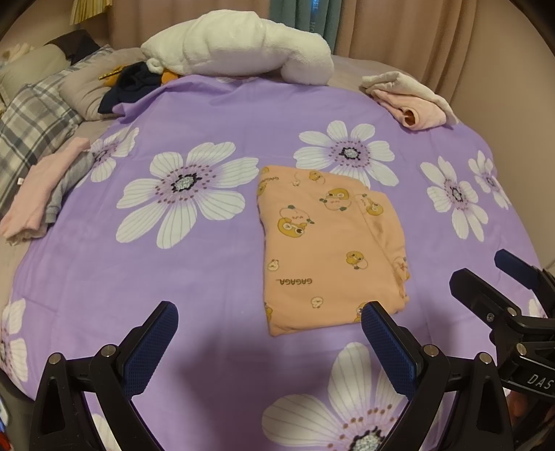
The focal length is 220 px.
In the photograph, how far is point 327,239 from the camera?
26.9 centimetres

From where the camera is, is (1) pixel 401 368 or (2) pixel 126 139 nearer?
(1) pixel 401 368

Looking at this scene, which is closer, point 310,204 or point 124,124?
point 310,204

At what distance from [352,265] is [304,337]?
0.10 metres

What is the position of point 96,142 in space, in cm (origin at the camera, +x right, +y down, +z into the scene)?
(-49.4, -23.9, 43.8)

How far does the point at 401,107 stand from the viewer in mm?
490

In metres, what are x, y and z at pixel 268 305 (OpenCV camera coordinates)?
(-0.010, 0.085, 0.227)

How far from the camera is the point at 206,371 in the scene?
18.5cm

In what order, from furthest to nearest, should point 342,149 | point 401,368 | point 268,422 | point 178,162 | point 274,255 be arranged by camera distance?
point 342,149 > point 178,162 > point 274,255 > point 268,422 > point 401,368

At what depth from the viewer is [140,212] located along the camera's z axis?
0.31 metres

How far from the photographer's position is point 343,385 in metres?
0.18

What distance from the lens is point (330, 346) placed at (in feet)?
0.70

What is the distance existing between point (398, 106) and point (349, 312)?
0.57 meters

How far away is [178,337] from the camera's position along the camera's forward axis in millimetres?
205

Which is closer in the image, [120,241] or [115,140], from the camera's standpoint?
[120,241]

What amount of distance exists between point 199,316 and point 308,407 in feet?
0.50

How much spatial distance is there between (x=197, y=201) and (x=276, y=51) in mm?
414

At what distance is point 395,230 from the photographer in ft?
0.90

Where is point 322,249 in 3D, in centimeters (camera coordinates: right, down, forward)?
(5.3, 2.7, 26.0)

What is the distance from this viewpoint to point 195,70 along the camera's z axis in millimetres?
461

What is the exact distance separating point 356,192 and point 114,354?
0.33 metres

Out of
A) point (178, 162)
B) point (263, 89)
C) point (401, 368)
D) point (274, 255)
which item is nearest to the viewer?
point (401, 368)

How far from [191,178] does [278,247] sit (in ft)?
0.70
